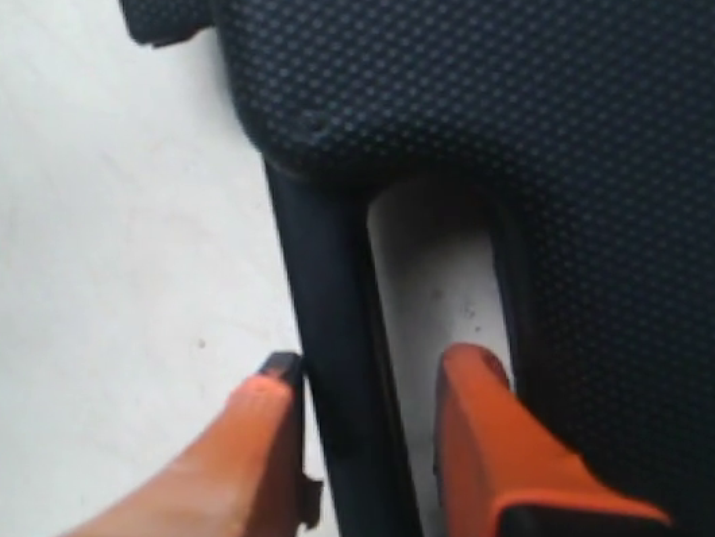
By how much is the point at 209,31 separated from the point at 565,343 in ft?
0.325

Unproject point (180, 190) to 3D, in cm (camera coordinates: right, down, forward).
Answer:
(-4.0, -1.8, 15.6)

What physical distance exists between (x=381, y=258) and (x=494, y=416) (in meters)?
0.061

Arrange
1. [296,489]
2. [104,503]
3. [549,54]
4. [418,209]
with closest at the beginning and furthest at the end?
[549,54], [296,489], [418,209], [104,503]

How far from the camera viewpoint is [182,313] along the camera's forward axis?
16.5 cm

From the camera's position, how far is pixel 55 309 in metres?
0.170

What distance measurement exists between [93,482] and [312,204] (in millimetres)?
116

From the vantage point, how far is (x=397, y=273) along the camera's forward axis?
5.96 inches

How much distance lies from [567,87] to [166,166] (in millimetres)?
97

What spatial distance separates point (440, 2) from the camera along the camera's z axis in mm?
87

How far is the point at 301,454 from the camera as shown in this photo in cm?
11.4

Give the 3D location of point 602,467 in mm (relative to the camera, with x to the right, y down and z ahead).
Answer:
(38, 30, 106)

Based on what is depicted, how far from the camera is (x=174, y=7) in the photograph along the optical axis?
112 millimetres

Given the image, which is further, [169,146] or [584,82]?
[169,146]

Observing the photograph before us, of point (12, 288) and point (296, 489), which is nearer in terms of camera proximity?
point (296, 489)

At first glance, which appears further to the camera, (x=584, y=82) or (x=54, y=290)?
(x=54, y=290)

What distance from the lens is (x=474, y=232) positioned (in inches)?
5.78

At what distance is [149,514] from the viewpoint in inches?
2.85

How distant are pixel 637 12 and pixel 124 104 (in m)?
0.111

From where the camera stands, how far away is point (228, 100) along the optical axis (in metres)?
0.149

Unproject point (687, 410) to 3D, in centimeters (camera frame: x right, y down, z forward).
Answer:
(4.9, 2.1, 10.1)

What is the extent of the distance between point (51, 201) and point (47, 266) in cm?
1.6

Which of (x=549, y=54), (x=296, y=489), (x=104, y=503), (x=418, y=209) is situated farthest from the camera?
(x=104, y=503)
